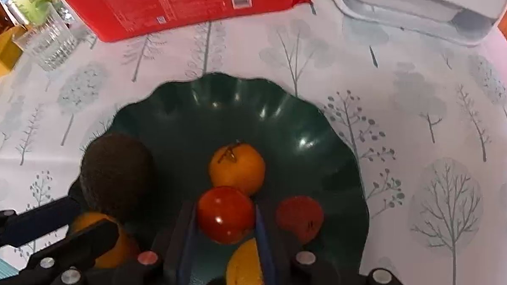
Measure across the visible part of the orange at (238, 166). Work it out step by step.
Actual size ≈ 3.9 cm
Opposite edges: (210, 159), (264, 174)
Size in the image = sqrt((264 - 210)^2 + (174 - 159)^2) = 56 px
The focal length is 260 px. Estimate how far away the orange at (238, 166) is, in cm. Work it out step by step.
Distance = focal length * actual size / size in the image = 260 * 3.9 / 56 = 18.1 cm
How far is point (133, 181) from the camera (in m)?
0.17
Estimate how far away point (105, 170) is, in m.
0.17
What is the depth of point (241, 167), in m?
0.17
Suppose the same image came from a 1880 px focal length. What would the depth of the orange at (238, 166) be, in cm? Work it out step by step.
Distance = focal length * actual size / size in the image = 1880 * 3.9 / 56 = 130.9 cm
